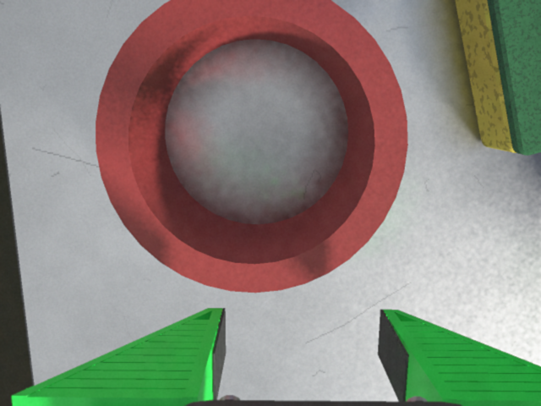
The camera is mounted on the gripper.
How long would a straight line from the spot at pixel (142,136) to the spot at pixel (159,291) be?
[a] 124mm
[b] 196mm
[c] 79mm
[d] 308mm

c

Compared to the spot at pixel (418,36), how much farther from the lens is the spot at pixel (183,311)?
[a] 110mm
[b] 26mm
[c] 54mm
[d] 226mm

b

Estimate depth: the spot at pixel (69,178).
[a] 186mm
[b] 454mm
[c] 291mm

a

